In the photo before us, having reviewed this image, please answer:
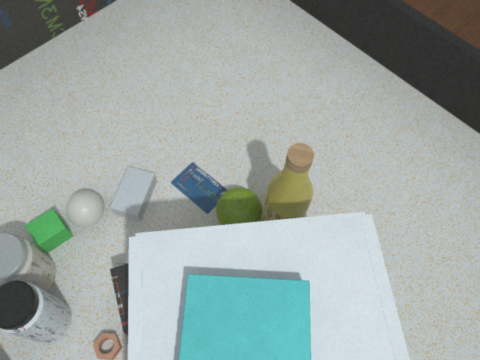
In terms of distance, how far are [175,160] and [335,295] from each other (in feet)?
1.398

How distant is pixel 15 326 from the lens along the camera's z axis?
19.51 inches

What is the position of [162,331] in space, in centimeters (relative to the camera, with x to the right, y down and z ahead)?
(-6.7, 13.1, 37.5)

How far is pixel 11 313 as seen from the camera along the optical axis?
19.70 inches

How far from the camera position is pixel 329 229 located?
420 mm

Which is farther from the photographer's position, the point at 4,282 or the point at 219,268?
the point at 4,282

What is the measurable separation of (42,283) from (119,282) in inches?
5.12

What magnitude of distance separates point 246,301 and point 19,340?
16.56 inches

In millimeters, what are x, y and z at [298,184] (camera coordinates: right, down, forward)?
(70, 6, 521)

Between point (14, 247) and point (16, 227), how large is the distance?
0.474 ft

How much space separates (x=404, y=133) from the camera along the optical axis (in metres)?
0.778

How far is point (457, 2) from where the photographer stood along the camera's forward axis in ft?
6.718

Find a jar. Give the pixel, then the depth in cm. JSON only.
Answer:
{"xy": [32, 313], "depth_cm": 50.6}

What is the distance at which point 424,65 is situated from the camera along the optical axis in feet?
2.540

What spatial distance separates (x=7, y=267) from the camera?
543 mm

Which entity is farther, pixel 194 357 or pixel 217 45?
pixel 217 45

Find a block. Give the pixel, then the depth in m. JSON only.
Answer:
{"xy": [49, 231], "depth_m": 0.641}

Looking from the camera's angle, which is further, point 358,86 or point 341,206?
point 358,86

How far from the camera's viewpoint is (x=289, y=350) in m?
0.344
